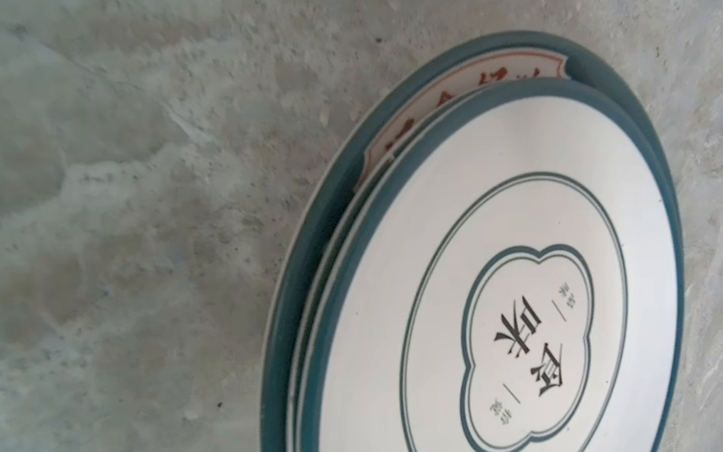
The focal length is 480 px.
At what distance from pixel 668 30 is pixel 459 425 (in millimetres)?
202

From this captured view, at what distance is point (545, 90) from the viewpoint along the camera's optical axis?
0.444 feet

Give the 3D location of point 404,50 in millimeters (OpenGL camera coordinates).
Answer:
(14, 48, -149)

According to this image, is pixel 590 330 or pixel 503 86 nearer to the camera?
pixel 503 86

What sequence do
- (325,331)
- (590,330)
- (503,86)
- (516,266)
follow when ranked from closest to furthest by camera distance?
(325,331)
(503,86)
(516,266)
(590,330)

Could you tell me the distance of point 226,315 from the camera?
13.2cm

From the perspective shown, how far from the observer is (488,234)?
5.45 inches

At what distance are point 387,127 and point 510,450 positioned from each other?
0.11 m

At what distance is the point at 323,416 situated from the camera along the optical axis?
105mm

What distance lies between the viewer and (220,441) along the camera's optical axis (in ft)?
0.44

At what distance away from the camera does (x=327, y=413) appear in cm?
10.6

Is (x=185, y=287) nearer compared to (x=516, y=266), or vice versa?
(x=185, y=287)

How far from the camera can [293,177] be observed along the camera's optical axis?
0.14 metres

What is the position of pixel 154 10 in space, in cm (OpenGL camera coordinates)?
(-4.2, 4.3, -12.2)

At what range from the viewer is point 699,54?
0.754 ft

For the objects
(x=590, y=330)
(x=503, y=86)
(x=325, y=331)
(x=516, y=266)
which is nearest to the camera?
(x=325, y=331)

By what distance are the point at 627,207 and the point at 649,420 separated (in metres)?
0.10

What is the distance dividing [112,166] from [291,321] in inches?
1.99

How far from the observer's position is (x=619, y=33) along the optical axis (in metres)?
0.20

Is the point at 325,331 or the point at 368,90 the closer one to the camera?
the point at 325,331

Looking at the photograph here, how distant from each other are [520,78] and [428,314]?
6.7cm

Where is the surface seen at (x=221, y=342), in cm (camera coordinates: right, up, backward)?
(-3.4, -2.9, -13.1)
